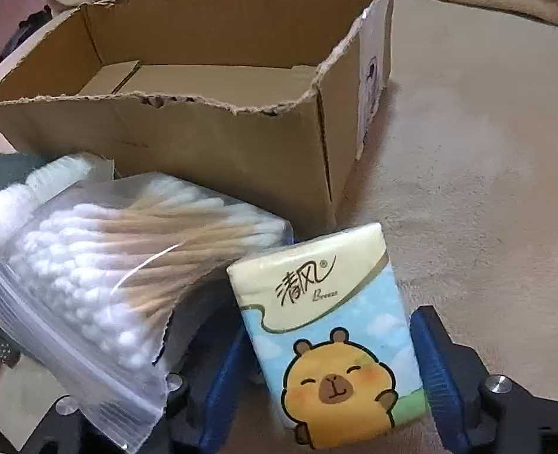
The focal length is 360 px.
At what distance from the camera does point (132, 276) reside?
0.304ft

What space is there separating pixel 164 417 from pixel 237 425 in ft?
0.206

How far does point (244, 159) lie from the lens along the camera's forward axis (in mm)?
117

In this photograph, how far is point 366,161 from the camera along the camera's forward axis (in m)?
0.172

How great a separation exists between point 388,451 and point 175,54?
274 millimetres

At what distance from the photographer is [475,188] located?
150mm

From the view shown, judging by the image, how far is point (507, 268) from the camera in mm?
125

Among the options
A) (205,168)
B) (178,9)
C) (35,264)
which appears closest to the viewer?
(35,264)

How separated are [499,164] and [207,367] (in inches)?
6.21

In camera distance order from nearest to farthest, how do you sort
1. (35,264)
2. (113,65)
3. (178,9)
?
(35,264) < (178,9) < (113,65)

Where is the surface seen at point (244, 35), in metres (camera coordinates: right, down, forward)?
(-0.025, -0.121, 0.209)

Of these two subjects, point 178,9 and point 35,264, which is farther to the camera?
point 178,9

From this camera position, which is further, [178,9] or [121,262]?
[178,9]

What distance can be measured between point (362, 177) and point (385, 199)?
1.7cm

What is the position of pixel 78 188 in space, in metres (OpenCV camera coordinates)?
(-0.073, -0.013, 0.116)

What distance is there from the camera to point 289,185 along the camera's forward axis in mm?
121

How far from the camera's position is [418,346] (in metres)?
0.095

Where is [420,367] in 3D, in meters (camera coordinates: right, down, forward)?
(0.039, 0.041, 0.092)

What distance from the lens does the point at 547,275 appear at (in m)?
0.118

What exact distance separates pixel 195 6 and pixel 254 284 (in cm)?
20.0

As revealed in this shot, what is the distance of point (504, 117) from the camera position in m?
0.170

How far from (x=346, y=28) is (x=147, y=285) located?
0.168 metres

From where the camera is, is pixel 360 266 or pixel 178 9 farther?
pixel 178 9
